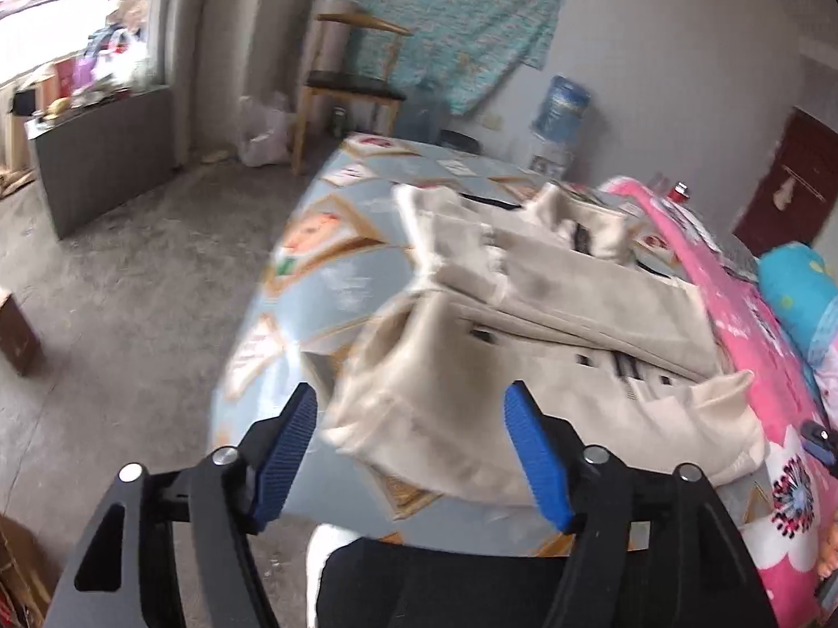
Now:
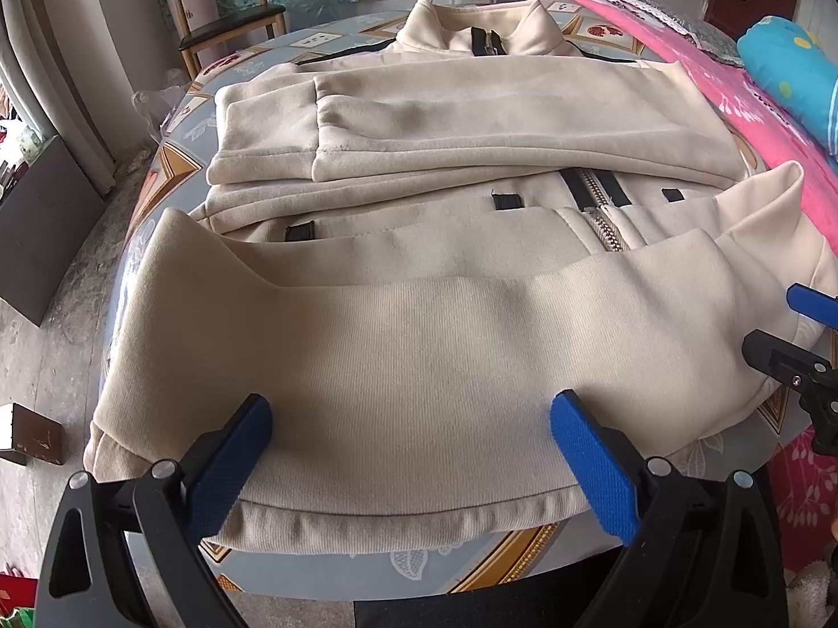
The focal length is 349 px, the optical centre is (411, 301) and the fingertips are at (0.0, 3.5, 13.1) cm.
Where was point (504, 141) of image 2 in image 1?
[589, 324]
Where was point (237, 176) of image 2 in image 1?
[451, 280]
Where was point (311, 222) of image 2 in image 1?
[487, 332]
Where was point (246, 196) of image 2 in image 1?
[459, 298]
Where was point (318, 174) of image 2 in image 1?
[498, 305]
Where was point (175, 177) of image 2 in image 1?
[364, 239]
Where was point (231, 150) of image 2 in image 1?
[443, 257]
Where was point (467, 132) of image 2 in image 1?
[570, 310]
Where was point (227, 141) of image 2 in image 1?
[433, 245]
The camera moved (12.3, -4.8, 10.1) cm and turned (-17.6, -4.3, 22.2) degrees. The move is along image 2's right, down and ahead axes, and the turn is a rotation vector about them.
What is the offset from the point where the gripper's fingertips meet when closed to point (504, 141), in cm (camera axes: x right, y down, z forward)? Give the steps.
Match in image 1: (589, 324)
Lens distortion: too large to triangulate
Estimated depth ≈ 17.4 cm
Right of the camera ≈ 5.1 cm
Down from the camera ≈ -8.9 cm
Offset = (right, down, depth) - fingertips = (5.1, -8.9, 17.4) - (0.0, 3.5, 13.1) = (5.1, -12.4, 4.3) cm
Is that point where the fingertips would close? no
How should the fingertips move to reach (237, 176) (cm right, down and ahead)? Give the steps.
Match in image 1: (451, 280)
Lens distortion: too large to triangulate
Estimated depth ≈ 16.6 cm
Right of the camera ≈ -9.6 cm
Down from the camera ≈ -6.9 cm
Offset = (right, down, depth) - fingertips = (-9.6, -6.9, 16.6) - (0.0, 3.5, 13.1) = (-9.6, -10.4, 3.5) cm
Is that point where the fingertips would close? no
